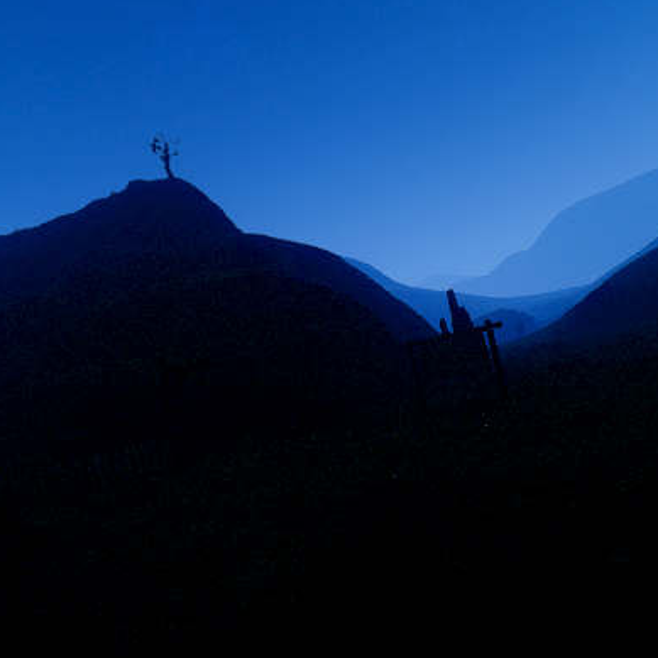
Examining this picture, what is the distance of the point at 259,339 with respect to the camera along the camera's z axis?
65.7 ft

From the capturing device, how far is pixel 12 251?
42.7 m

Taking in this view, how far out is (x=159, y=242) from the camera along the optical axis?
39574 mm

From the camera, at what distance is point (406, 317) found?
42.3 meters

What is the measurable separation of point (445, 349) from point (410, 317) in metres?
26.7

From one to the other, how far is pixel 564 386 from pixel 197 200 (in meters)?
36.4

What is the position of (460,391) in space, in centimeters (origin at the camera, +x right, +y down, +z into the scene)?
(463, 225, 1966)

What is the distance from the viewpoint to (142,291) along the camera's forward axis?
25.4m

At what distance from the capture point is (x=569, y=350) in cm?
3015

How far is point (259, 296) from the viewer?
934 inches

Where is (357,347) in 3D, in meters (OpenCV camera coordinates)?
(1.11, 0.77, 22.14)

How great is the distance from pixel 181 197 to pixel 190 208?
1.45 m

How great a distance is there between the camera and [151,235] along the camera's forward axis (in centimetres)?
4020

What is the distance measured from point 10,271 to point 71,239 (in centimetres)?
603

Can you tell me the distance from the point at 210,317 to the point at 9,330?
1073cm

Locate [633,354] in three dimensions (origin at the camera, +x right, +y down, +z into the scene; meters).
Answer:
(10.94, 0.97, 20.77)

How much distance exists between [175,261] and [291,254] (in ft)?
34.1

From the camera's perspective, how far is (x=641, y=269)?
48293 mm
